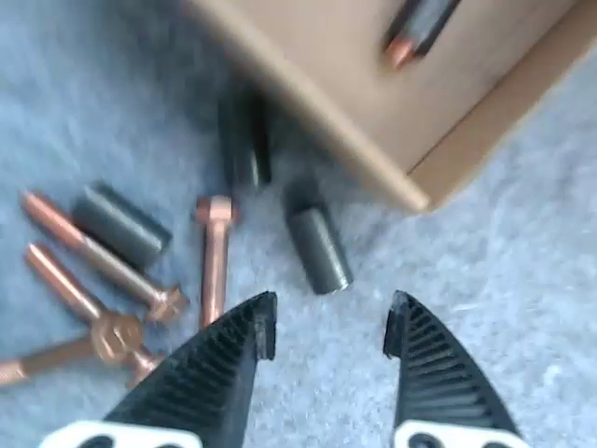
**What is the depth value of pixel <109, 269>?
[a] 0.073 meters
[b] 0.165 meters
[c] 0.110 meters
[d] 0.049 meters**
b

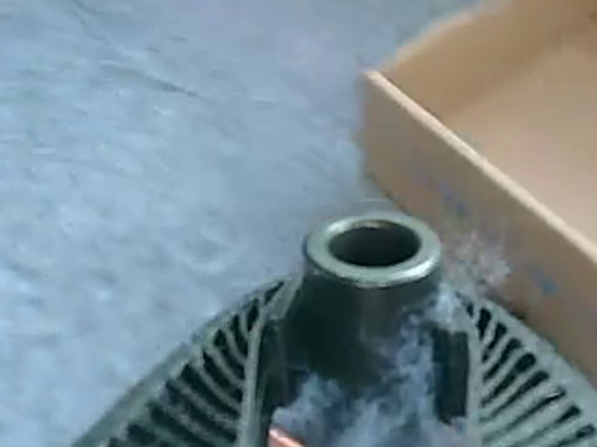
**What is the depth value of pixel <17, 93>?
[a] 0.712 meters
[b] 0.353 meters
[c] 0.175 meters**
b

